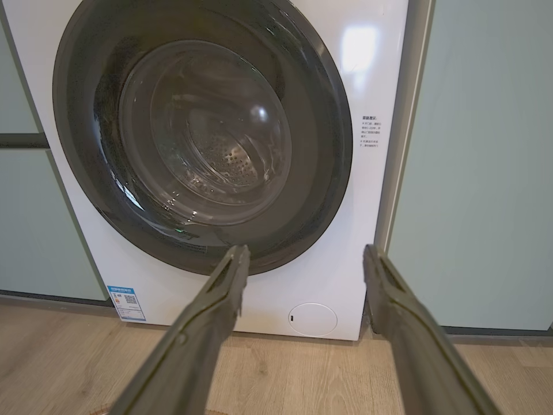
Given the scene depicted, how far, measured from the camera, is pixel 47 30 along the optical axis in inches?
17.82

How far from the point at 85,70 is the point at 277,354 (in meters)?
0.661

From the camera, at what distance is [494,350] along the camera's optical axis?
63.5 cm

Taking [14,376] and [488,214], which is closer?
[488,214]

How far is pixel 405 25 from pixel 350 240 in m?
0.357

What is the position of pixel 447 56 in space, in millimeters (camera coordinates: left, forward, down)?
(-252, 394, -225)

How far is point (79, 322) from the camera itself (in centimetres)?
80.1

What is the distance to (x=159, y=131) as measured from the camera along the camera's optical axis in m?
0.518

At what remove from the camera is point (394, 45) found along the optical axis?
1.281 feet

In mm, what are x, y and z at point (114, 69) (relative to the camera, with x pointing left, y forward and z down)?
(250, 454, -214)

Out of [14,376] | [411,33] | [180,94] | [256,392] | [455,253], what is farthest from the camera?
[14,376]

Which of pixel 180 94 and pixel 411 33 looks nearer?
pixel 411 33

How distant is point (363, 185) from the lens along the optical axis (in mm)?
485

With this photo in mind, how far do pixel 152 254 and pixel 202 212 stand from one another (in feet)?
0.428

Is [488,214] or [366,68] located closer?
[366,68]

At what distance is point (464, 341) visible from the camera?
0.668 m

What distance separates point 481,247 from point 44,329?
1.076 metres

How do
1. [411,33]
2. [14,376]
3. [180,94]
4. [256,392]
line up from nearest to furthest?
[411,33]
[180,94]
[256,392]
[14,376]

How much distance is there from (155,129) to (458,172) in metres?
0.533

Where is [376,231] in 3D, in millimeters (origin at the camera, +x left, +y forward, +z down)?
(-191, 532, 46)

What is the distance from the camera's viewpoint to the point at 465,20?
371mm

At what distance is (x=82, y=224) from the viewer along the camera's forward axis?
0.622m

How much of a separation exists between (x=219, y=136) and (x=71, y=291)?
583mm
